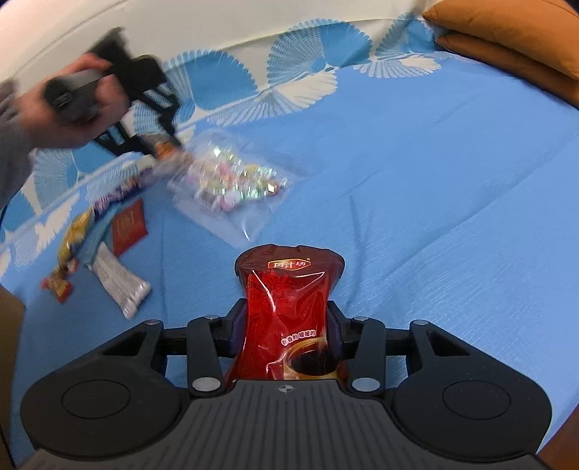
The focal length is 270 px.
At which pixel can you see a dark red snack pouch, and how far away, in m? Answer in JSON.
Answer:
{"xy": [290, 289], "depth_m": 0.123}

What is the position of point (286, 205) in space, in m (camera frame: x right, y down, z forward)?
(-0.001, -0.032, 0.238)

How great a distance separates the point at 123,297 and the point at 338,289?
190mm

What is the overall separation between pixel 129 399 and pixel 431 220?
0.208 m

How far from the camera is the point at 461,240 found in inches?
6.50

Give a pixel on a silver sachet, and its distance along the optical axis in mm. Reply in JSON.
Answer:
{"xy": [119, 282], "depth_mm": 229}

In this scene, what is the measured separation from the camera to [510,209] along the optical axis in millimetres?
165

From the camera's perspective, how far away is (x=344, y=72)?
0.468m

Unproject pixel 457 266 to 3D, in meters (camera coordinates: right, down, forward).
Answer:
(0.113, 0.016, 0.153)

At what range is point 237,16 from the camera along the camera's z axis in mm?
412

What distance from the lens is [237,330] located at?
0.329ft

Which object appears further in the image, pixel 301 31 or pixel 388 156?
pixel 301 31

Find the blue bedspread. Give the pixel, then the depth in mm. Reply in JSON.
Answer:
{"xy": [416, 181], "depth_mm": 217}

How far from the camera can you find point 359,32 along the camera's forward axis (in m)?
0.471

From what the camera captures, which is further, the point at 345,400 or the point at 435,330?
the point at 435,330

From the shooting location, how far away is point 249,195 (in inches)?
10.41

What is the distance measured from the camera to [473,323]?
0.127 m

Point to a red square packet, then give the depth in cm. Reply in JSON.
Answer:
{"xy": [129, 226], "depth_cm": 30.1}

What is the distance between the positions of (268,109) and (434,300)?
15.71 inches

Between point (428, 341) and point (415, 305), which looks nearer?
point (428, 341)

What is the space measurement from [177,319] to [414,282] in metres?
0.169
